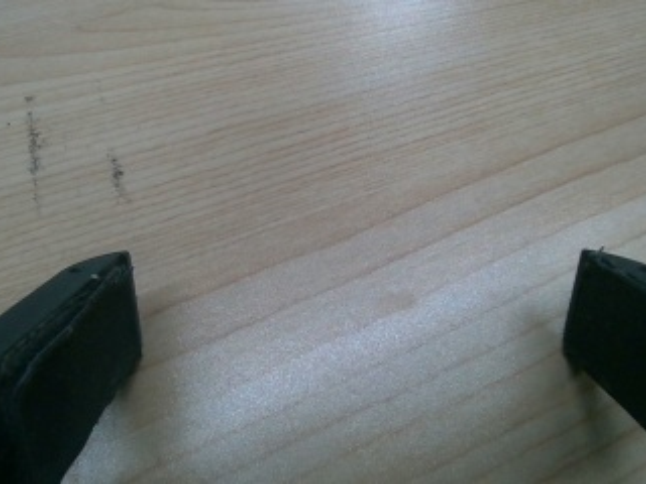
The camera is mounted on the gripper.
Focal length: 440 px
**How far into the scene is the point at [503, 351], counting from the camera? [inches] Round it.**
4 inches

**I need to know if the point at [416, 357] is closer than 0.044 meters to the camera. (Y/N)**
N

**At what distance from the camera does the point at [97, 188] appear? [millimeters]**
116 millimeters

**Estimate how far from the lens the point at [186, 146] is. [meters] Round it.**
0.12 meters

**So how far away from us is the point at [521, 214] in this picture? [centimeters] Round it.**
12 centimeters

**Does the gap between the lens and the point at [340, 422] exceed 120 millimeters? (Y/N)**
N

